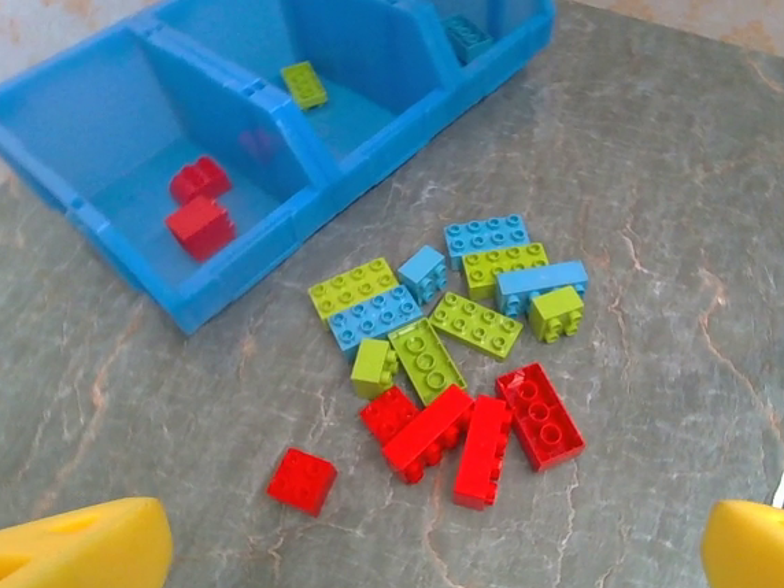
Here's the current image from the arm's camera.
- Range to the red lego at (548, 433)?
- 34.2 cm.
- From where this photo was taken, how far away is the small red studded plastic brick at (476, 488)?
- 31.3 cm.
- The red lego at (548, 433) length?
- 6.6 cm.
